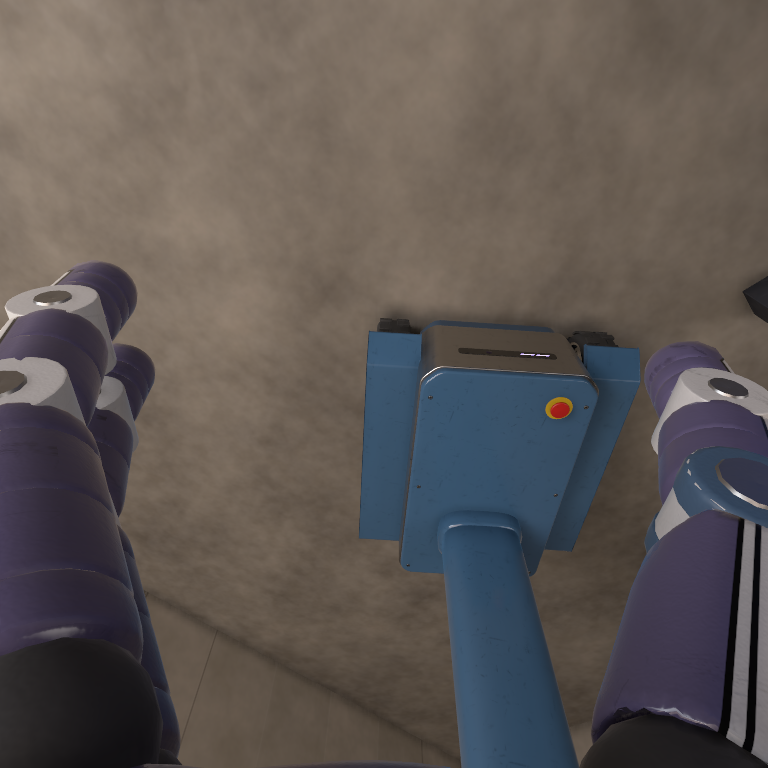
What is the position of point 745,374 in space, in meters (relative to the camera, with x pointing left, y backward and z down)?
(-0.845, -1.124, -0.022)

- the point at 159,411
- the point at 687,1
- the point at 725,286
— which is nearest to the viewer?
the point at 687,1

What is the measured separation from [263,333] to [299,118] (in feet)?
1.475

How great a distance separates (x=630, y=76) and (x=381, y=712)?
2401mm

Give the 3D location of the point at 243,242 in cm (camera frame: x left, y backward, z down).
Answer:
(28.8, -98.5, -29.0)

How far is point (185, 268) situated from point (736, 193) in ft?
3.603

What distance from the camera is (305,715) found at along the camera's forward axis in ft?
6.126

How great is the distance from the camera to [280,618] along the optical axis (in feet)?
5.693

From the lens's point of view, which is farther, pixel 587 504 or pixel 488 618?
pixel 587 504

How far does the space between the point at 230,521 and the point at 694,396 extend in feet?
4.961

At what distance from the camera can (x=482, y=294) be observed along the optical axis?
103.3cm

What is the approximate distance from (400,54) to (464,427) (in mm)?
650

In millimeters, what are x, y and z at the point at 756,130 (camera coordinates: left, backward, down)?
(-659, -850, -448)

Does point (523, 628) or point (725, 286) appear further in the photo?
point (725, 286)

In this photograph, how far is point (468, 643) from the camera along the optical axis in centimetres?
78.5

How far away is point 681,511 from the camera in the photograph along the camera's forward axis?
79 millimetres

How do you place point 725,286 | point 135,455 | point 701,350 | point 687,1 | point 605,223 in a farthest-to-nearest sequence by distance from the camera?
point 135,455, point 725,286, point 605,223, point 687,1, point 701,350

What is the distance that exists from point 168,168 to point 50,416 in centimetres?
100.8

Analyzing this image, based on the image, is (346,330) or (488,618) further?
(346,330)

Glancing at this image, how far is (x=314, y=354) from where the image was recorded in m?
1.126

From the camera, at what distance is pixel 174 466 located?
4.383 feet

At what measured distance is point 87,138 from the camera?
0.886 metres

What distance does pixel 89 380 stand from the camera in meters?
0.084
